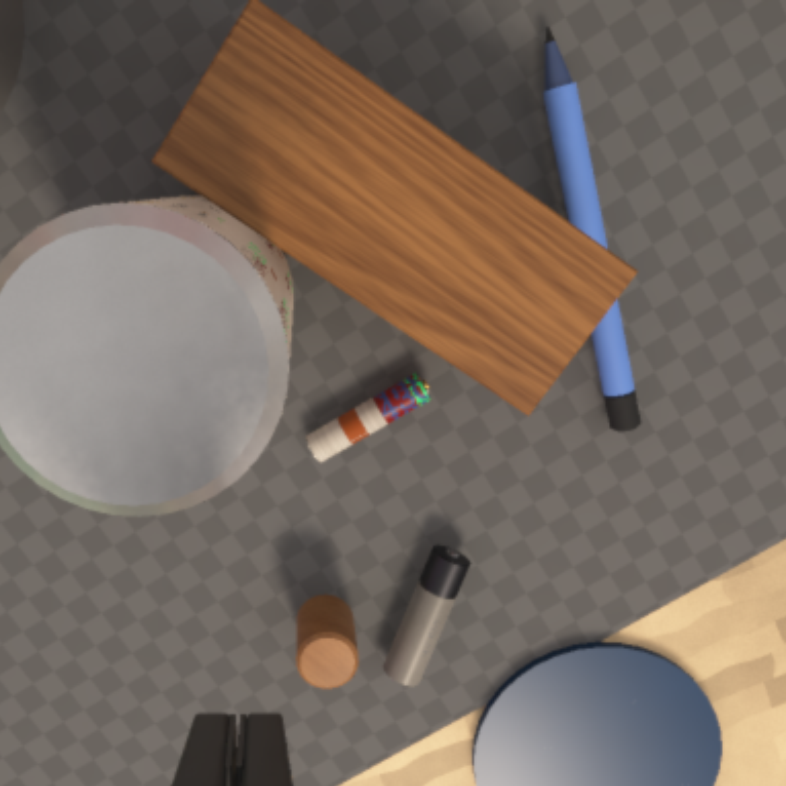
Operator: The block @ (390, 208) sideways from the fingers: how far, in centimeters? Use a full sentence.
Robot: The lateral move that lines the hand up with the block @ (390, 208) is 3.6 centimeters right.
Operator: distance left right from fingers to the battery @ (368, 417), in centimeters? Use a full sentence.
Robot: To be in line with the battery @ (368, 417), the fingertips should slide 3.6 centimeters right.
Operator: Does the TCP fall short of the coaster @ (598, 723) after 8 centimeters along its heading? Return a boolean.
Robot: True
